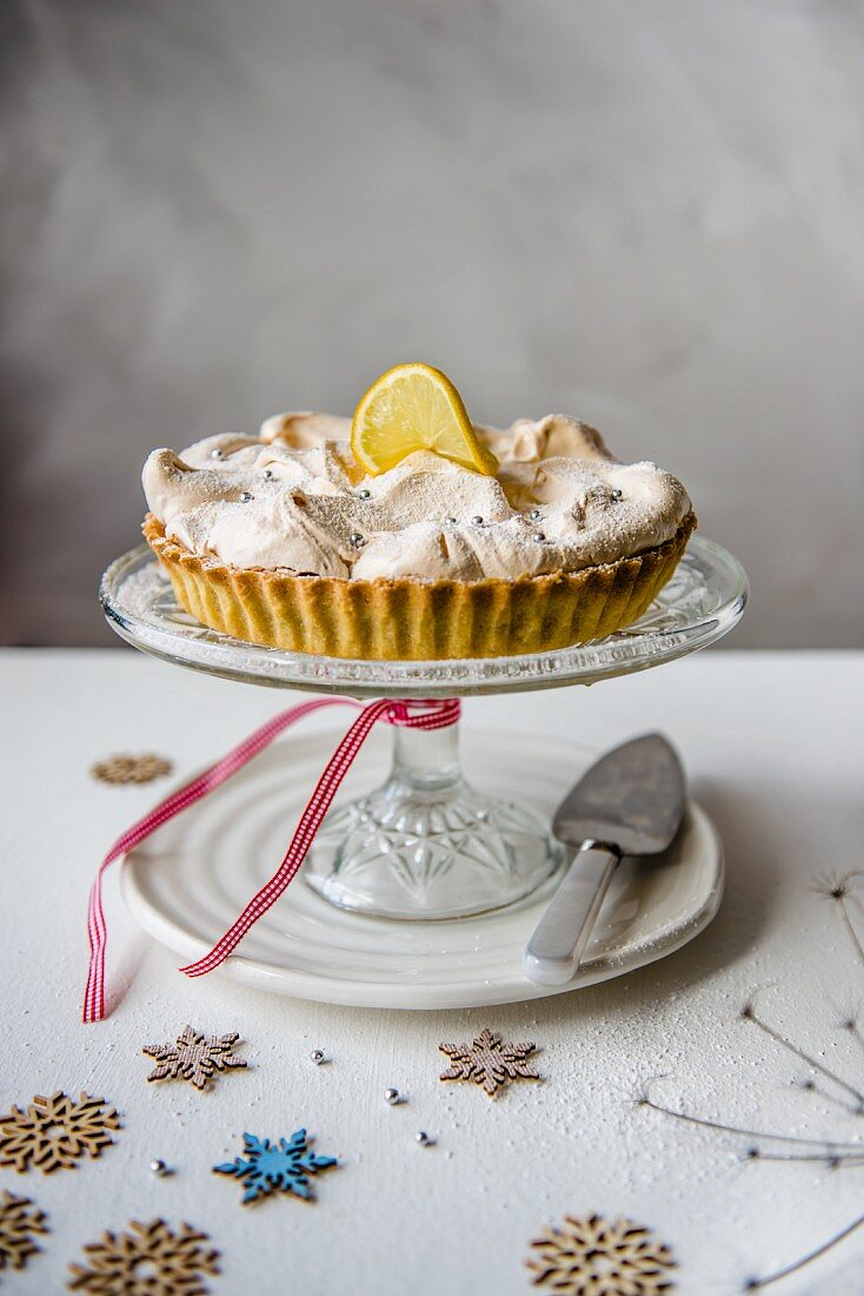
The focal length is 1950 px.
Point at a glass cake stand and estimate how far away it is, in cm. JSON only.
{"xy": [426, 779], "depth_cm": 93.0}
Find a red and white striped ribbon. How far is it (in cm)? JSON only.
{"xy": [299, 838], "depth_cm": 84.2}
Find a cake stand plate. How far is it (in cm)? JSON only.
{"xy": [383, 947], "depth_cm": 82.4}
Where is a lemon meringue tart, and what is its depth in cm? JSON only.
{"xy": [412, 531], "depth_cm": 80.5}
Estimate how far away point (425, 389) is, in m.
0.862
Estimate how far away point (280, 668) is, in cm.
78.4
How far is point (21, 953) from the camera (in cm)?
83.9
